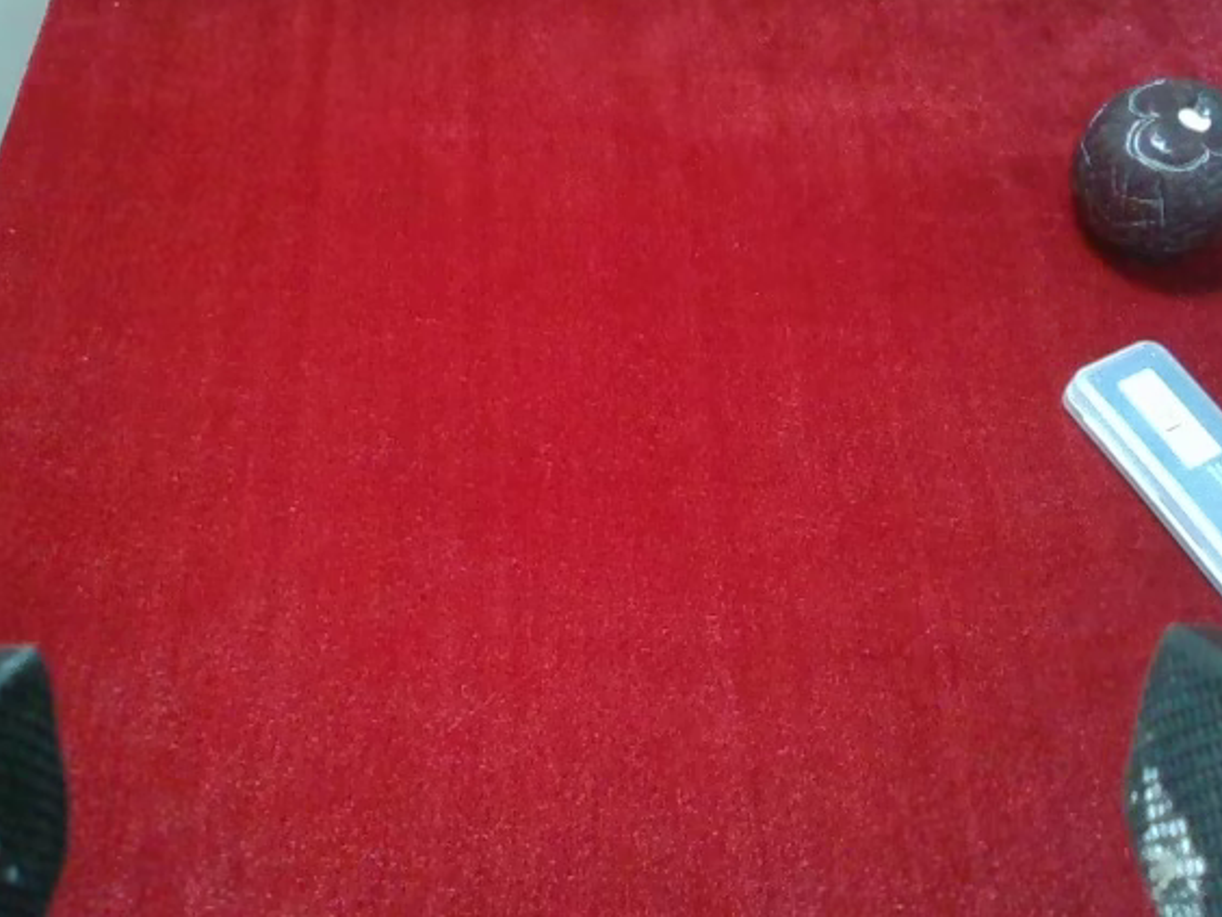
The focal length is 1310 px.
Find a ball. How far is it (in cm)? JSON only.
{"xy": [1160, 172], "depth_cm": 44.9}
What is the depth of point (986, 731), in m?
0.378
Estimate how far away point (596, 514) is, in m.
0.424
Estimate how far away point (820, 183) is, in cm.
51.8
